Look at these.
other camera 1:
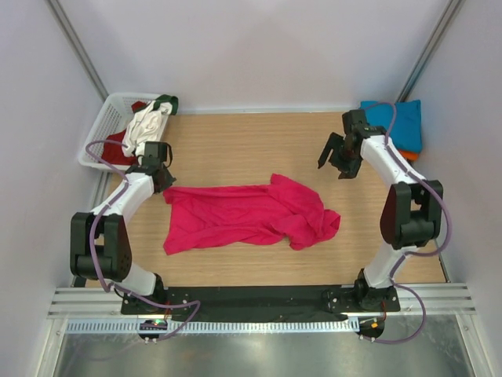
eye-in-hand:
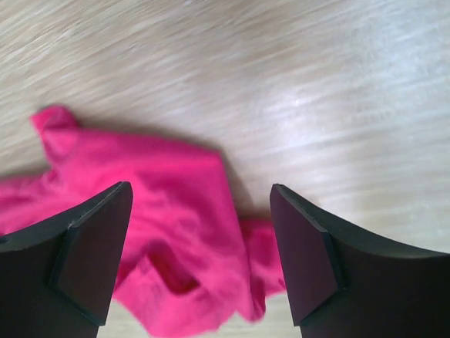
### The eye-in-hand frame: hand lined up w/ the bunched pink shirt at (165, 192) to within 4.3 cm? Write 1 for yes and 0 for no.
0

